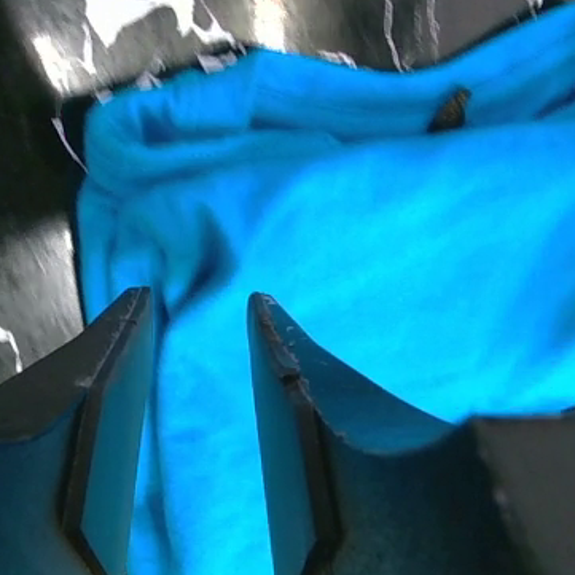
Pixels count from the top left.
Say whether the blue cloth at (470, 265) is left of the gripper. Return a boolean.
false

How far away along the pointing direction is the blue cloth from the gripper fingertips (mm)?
42

